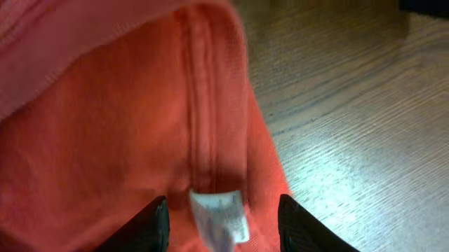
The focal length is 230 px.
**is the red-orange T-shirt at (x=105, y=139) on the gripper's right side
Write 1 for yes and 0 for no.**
0

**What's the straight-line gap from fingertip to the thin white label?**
About 0.05 m.

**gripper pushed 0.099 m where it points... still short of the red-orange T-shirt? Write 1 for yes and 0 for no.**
0

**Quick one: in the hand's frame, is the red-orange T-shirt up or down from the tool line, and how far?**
Up 0.01 m.

